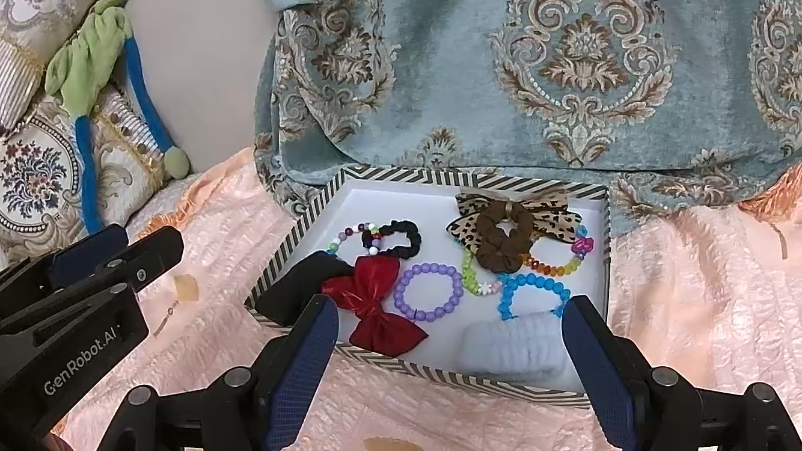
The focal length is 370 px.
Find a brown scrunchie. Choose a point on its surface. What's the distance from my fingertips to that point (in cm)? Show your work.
Where the fingertips would meet: at (448, 308), depth ≈ 12.9 cm
Brown scrunchie: at (502, 252), depth ≈ 34.1 cm
Ahead = object depth - fingertip depth = 34.1 - 12.9 = 21.2 cm
Right of the fingertips ≈ 5.3 cm
Down from the fingertips ≈ 0.7 cm
Straight-line distance = √(ahead² + right² + down²) = √(21.2² + 5.3² + 0.7²) = 21.9 cm
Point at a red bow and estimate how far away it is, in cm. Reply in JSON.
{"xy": [386, 334], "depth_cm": 30.6}
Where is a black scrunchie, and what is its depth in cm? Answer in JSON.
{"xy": [403, 252], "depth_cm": 38.0}
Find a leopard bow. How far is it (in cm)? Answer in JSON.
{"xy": [556, 222], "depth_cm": 36.6}
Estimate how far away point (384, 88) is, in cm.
44.8
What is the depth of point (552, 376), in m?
0.24
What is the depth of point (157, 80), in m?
0.61
